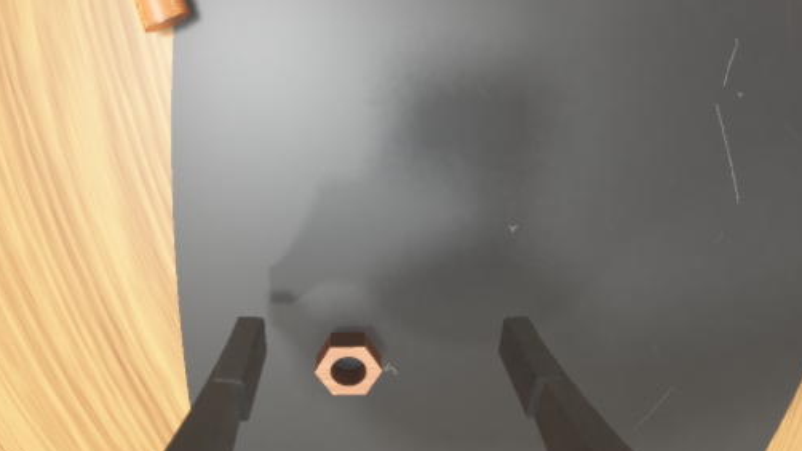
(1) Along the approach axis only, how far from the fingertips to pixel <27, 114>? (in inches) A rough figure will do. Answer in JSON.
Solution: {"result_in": 1}
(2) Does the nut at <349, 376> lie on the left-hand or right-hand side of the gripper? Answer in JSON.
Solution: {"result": "left"}
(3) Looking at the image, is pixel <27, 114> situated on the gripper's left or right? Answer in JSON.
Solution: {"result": "left"}
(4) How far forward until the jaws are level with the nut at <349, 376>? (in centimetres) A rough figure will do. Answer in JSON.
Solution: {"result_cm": 2}
